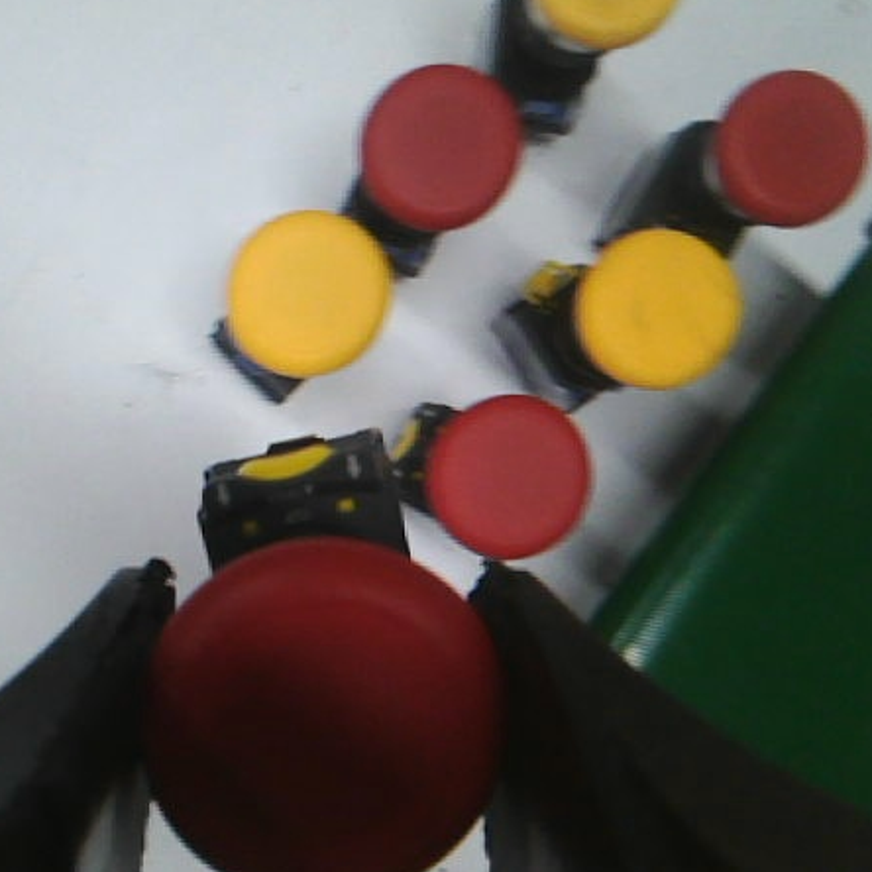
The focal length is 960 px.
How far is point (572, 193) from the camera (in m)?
0.30
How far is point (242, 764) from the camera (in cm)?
10.0
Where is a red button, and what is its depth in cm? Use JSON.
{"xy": [444, 148], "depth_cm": 22.2}
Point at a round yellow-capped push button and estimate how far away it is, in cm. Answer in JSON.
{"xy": [309, 285], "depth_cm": 21.8}
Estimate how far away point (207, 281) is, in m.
0.29
